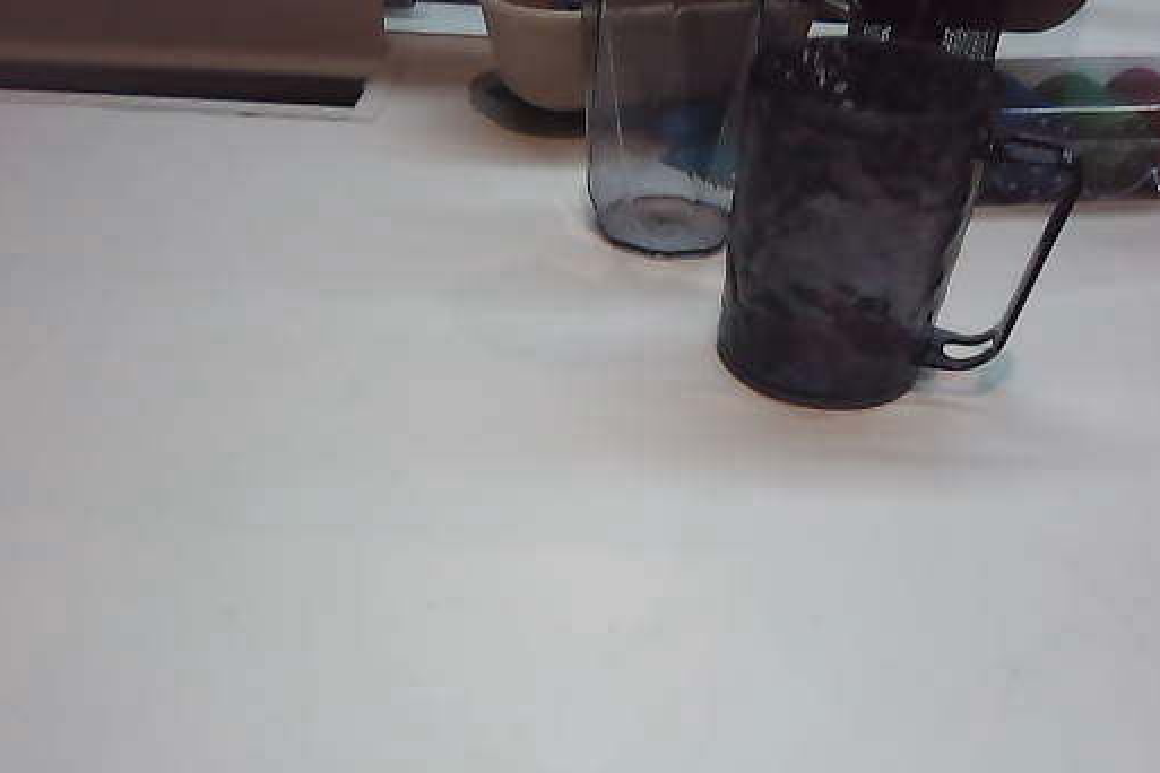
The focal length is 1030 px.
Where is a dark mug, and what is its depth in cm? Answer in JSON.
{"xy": [871, 139], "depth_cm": 29.0}
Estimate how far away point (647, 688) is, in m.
0.254
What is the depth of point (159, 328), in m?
0.375
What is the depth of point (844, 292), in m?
0.322
